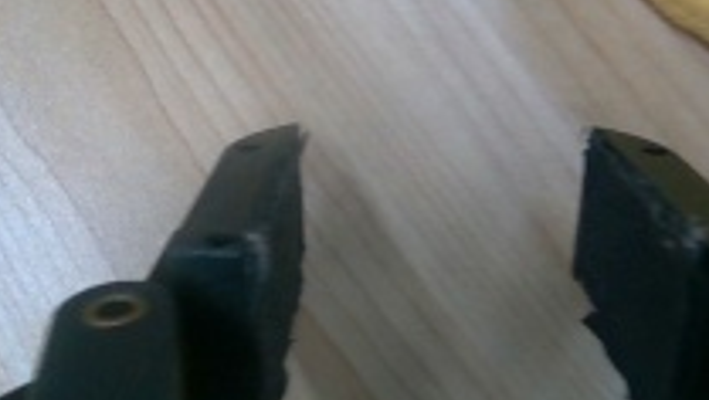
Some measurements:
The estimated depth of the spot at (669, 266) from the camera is 0.074 m.
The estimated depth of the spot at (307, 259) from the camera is 0.114 m.
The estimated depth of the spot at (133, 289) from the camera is 0.072 m.
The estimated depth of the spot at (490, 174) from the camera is 0.118 m.
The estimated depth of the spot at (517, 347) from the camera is 0.111 m.
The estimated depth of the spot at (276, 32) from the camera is 0.124 m.
